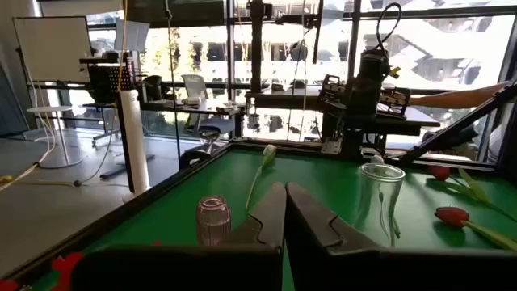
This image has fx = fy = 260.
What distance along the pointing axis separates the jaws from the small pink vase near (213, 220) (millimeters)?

170 millimeters

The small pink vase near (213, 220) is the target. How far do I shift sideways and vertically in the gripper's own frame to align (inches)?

2.7 inches left; 5.3 inches down

